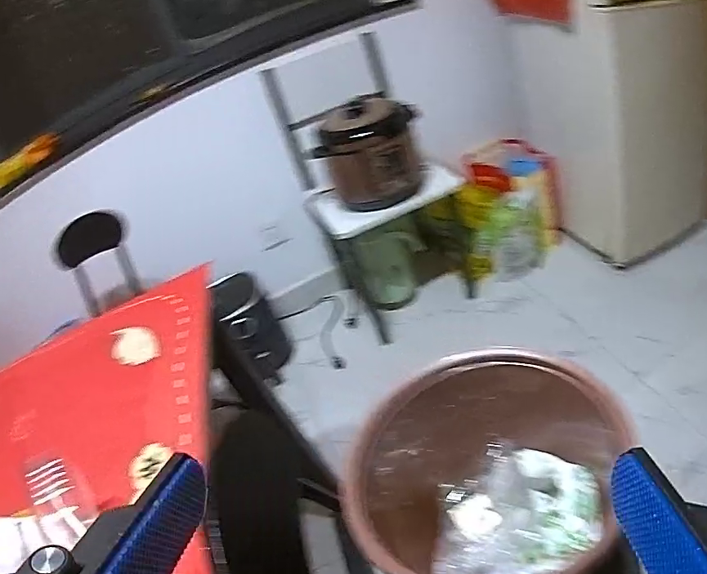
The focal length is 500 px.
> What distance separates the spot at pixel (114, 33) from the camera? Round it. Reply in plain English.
The spot at pixel (114, 33) has a depth from the camera of 131 cm.
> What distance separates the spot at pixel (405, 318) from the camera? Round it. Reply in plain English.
The spot at pixel (405, 318) has a depth from the camera of 165 cm.
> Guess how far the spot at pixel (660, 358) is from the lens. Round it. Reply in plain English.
The photo places the spot at pixel (660, 358) at a depth of 118 cm.
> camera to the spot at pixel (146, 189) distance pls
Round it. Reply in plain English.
Relative to the camera, the spot at pixel (146, 189) sits at a depth of 147 cm.
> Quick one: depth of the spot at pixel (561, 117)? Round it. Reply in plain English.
Seen from the camera, the spot at pixel (561, 117) lies at a depth of 141 cm.
